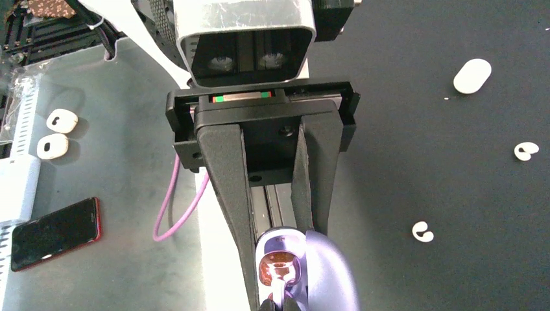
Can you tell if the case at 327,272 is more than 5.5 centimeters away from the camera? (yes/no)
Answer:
Yes
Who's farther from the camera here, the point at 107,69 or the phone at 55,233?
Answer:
It would be the point at 107,69.
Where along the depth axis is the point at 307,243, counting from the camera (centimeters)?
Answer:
Its depth is about 12.3 centimeters.
